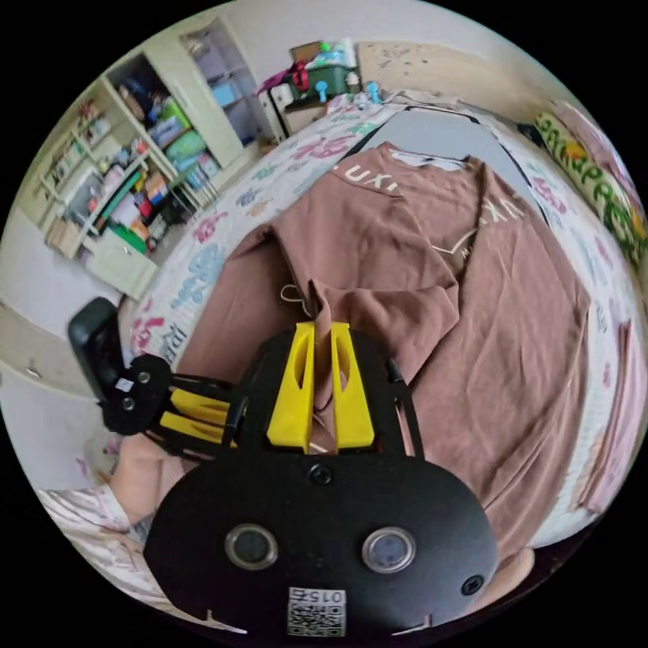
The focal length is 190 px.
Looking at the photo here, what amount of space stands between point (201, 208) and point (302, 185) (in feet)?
8.491

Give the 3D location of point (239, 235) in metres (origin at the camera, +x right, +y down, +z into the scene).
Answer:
(-0.252, -0.283, 0.497)

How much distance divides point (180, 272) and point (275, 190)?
43.1 centimetres

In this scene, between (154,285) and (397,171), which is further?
(154,285)

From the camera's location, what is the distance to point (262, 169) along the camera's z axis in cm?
66.8

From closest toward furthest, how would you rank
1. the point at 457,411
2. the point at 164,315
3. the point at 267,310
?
the point at 457,411, the point at 267,310, the point at 164,315

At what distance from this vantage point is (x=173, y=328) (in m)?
0.444

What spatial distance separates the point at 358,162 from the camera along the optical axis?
0.438 metres

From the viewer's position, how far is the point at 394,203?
0.353m

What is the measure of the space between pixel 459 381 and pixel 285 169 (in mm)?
870

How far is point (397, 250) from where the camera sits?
31.3 centimetres

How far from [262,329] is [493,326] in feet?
1.266

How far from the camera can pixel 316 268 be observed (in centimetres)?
34.3

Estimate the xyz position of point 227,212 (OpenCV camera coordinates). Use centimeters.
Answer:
(-36.0, -43.9, 58.1)

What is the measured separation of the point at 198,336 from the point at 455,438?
52.0 cm

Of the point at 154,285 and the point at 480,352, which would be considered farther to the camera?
the point at 154,285

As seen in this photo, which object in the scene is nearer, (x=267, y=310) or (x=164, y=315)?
(x=267, y=310)

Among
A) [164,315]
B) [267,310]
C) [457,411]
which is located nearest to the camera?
[457,411]

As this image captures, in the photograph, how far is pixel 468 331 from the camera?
0.234m

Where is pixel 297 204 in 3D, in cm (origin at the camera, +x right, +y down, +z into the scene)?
(-7.0, -32.7, 43.1)

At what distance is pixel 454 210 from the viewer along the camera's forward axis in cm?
31.0

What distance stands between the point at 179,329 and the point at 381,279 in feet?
1.692

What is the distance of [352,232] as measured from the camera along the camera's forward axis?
353mm
